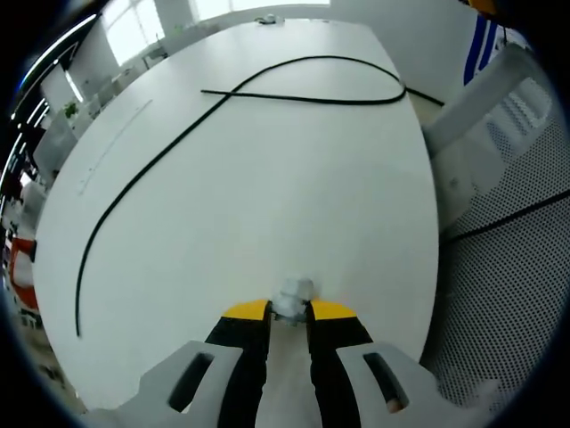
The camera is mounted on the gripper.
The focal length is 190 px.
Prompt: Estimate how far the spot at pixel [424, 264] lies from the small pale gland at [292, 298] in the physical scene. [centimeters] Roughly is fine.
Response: 11 centimeters

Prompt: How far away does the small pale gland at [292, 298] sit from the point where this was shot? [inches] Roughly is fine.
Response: 4 inches

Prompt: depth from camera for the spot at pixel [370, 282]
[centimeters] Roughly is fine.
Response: 12 centimeters

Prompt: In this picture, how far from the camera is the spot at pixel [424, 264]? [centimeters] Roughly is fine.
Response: 12 centimeters

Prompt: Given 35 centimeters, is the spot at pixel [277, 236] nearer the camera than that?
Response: yes

